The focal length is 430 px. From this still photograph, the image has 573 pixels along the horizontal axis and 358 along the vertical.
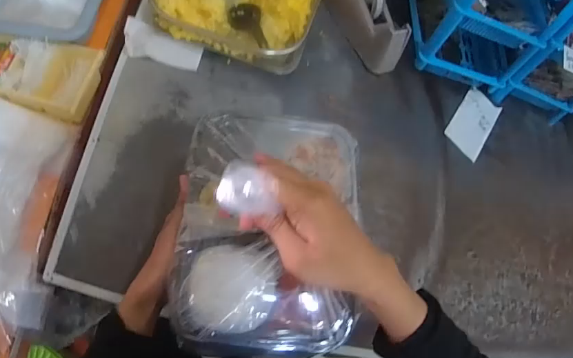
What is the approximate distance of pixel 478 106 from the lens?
0.762m

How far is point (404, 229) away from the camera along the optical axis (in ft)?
2.141

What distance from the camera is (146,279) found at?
40.3cm

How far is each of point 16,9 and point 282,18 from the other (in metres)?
0.457

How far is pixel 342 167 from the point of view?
429mm

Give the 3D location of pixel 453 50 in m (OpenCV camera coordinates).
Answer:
(0.342, -0.238, 0.769)

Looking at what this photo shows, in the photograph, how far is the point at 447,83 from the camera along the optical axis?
759mm

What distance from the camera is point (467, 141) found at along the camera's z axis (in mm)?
726

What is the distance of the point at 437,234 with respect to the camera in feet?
2.169

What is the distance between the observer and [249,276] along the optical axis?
375 millimetres

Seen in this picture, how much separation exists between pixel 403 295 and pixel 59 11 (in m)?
0.644

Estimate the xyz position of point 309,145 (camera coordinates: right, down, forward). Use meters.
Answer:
(0.023, -0.033, 0.431)

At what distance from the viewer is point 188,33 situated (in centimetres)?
65.3

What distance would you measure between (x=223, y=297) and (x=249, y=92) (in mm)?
392

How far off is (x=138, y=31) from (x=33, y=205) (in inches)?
13.16

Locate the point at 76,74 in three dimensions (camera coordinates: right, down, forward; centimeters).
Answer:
(-31.9, -16.2, 58.5)

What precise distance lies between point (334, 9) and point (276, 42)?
15.8 centimetres
